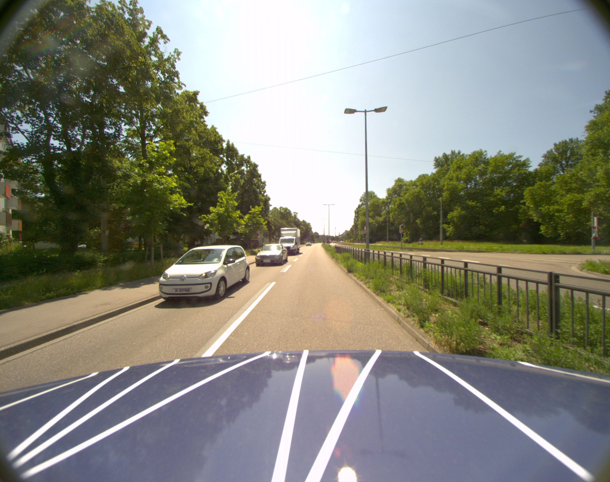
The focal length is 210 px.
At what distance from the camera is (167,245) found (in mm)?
17472

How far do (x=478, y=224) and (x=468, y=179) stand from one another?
11.3m

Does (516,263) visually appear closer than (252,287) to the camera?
No

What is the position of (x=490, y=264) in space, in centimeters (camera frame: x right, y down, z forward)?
(1173, 150, 1349)

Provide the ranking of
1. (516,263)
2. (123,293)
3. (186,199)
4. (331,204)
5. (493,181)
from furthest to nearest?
(493,181), (331,204), (186,199), (516,263), (123,293)

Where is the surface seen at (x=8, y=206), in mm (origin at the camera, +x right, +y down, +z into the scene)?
(-34654, -3983, 25317)

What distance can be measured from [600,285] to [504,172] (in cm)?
6229

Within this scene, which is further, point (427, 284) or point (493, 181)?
point (493, 181)

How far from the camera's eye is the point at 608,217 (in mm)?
27736

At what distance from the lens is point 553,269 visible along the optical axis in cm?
1113

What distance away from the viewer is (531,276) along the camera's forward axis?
31.4ft

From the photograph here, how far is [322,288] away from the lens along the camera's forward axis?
7.47 metres

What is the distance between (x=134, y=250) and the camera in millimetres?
15669

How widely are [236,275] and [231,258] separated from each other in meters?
0.64

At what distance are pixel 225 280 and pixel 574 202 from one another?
50.4 m

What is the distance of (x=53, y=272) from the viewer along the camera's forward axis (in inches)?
379

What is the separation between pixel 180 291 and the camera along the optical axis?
5.36 meters

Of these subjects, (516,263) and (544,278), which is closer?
(544,278)

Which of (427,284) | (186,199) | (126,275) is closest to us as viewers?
(427,284)

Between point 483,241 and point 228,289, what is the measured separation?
193 feet

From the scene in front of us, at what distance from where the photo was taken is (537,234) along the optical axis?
45101mm

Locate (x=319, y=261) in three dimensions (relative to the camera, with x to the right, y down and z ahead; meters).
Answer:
(1.13, 1.63, 16.49)

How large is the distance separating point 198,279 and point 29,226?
62882 mm
